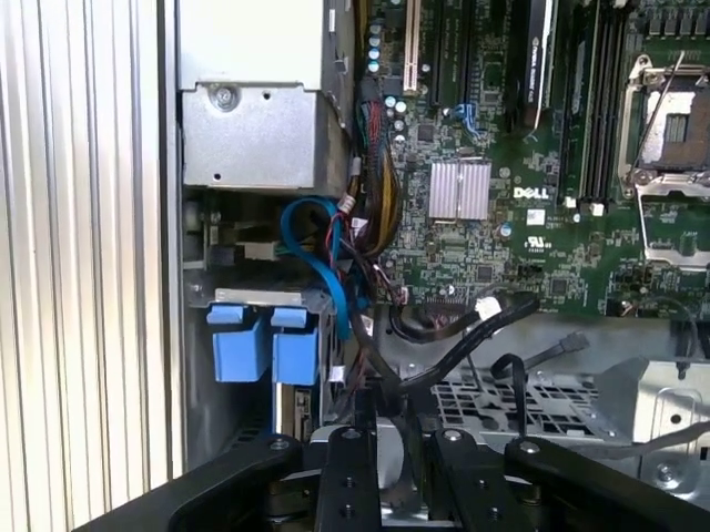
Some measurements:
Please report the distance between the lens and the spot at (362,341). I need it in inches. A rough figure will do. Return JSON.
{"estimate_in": 10}
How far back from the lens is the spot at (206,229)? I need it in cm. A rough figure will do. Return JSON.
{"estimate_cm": 23}
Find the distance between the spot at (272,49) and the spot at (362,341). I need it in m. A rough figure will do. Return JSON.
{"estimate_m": 0.16}
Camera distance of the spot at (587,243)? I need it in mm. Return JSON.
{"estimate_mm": 332}
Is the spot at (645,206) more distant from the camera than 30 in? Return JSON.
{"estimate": false}
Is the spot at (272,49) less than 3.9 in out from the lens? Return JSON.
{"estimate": false}
